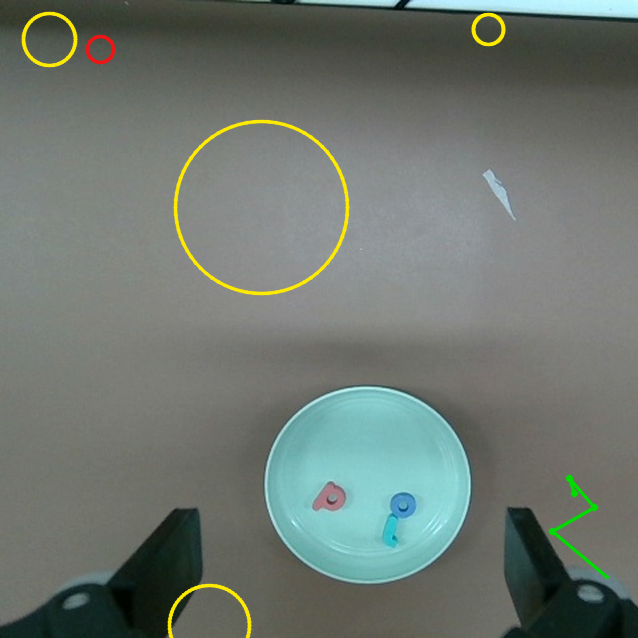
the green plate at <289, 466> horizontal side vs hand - Left
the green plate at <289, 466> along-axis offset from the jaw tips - 33 cm
